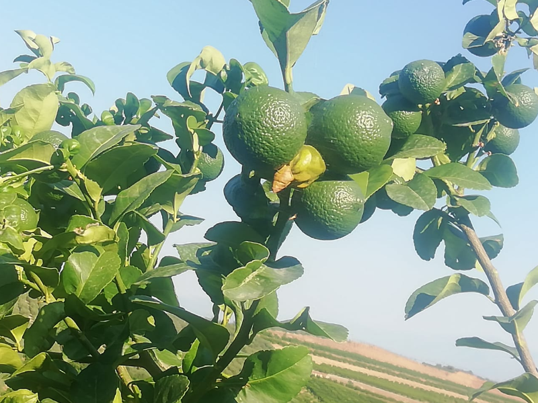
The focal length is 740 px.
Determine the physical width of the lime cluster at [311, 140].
10.2 centimeters
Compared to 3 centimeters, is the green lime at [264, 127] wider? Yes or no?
yes
